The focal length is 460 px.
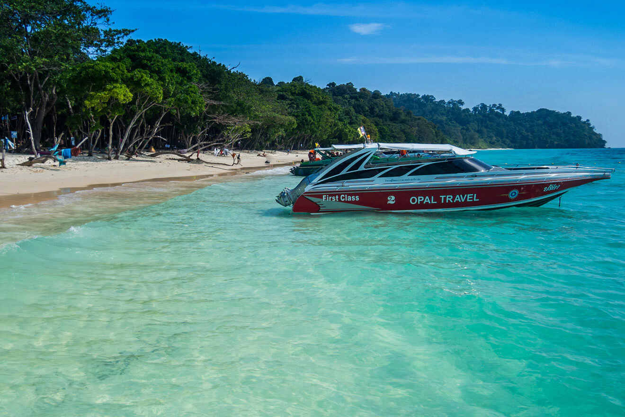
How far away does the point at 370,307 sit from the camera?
6.14 metres

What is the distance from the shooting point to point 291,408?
153 inches

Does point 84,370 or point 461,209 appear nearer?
point 84,370

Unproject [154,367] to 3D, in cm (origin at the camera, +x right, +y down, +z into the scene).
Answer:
(-153, 154, 441)

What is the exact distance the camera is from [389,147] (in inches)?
555

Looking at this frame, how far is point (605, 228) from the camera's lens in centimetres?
1231

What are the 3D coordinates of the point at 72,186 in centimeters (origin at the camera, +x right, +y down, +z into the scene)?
(-1048, -94, 1994)

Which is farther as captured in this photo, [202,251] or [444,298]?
[202,251]

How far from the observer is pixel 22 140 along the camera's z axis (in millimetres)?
34375

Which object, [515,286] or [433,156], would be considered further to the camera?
[433,156]

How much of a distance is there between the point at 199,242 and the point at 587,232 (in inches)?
377

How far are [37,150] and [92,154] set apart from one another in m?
3.80

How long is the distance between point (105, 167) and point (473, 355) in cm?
2694

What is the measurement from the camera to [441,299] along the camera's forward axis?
645 centimetres

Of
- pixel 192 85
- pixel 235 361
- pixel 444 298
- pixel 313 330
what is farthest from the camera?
pixel 192 85

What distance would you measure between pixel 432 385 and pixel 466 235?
692 centimetres

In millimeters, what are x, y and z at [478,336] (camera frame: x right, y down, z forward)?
(1939, 1487, 5328)

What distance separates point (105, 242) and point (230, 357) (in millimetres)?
5871

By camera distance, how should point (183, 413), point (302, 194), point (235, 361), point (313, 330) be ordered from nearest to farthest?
point (183, 413), point (235, 361), point (313, 330), point (302, 194)

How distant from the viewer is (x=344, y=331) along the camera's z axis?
5.39 metres

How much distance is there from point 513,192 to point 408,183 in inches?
117

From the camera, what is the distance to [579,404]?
4.07m

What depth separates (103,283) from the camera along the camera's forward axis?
22.4 ft
